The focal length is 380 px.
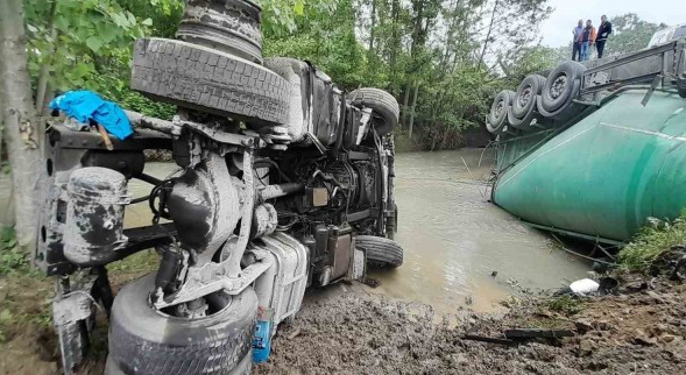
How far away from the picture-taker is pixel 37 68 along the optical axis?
255 cm

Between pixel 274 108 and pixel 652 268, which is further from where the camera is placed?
pixel 652 268

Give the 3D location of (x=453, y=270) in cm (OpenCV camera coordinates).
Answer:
(122, 92, 428)

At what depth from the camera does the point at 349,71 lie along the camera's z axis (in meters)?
15.1

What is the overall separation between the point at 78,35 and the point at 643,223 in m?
5.86

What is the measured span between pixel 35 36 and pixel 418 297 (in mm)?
3483

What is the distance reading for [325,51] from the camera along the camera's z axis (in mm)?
12536

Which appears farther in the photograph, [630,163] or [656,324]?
[630,163]

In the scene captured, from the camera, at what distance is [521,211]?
6831 mm

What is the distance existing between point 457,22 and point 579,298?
56.3 feet

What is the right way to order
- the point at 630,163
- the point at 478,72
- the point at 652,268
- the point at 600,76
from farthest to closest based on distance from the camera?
1. the point at 478,72
2. the point at 600,76
3. the point at 630,163
4. the point at 652,268

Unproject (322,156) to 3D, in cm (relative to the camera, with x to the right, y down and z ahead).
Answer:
(-17, -25, 313)

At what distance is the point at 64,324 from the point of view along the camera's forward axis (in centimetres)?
150

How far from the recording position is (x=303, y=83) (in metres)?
2.27

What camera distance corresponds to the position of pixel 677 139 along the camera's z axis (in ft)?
14.7

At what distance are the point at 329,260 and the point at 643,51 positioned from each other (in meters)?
5.34

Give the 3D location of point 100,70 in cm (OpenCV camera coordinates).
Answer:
(-251, -121, 388)

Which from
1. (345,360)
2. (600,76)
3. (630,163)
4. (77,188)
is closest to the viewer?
(77,188)

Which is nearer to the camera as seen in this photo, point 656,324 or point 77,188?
point 77,188

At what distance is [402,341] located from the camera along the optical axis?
2.43 meters

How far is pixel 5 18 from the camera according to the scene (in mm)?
2039

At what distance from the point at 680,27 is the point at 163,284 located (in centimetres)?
1289

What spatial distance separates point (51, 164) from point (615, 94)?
6.85 metres
